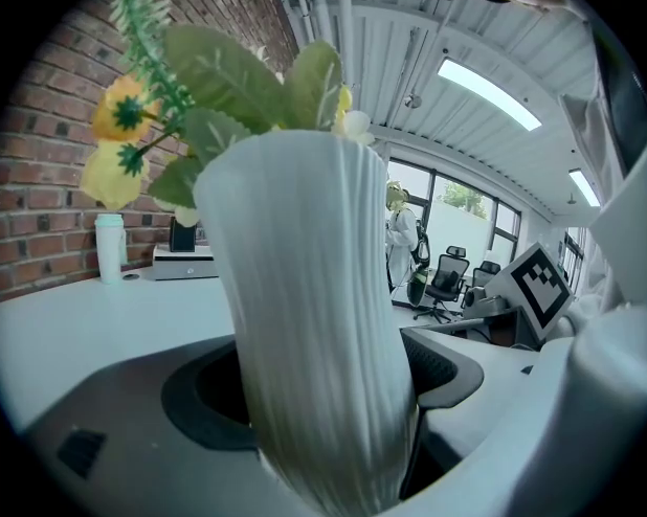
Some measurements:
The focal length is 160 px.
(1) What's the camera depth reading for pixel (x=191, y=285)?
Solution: The depth is 41 cm.
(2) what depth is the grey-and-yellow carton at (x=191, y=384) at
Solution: I can't find the grey-and-yellow carton in this picture.
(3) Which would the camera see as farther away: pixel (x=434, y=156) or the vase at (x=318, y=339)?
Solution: Pixel (x=434, y=156) is further.
